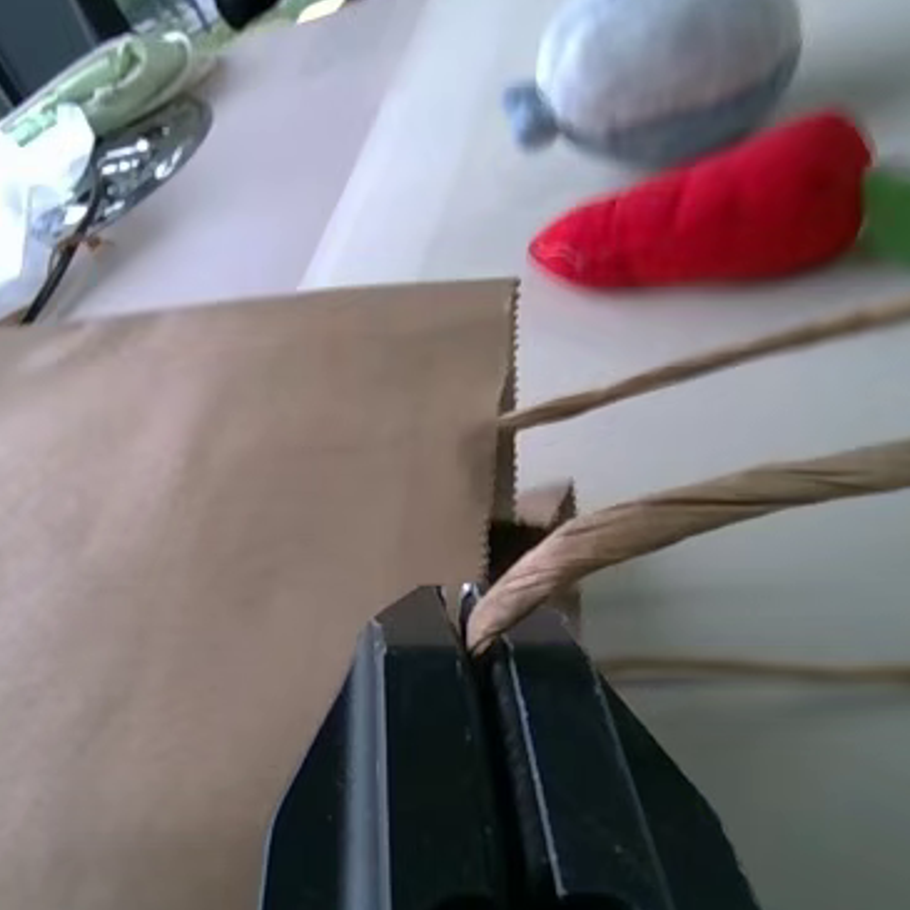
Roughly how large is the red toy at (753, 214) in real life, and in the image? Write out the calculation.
Physical size ≈ 7.9 cm
Edge pixels: (584, 283), (868, 168)
Apparent size = √((868 − 584)² + (283 − 168)²) = 306 px
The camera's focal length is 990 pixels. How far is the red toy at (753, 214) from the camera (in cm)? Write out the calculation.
Depth = focal length × physical size ÷ apparent size = 990 × 7.9 ÷ 306 = 25.6 cm
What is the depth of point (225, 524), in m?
0.16
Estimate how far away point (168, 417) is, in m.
0.18
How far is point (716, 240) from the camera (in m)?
0.26
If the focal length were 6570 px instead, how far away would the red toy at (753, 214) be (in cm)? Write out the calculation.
Depth = focal length × physical size ÷ apparent size = 6570 × 7.9 ÷ 306 = 169.6 cm
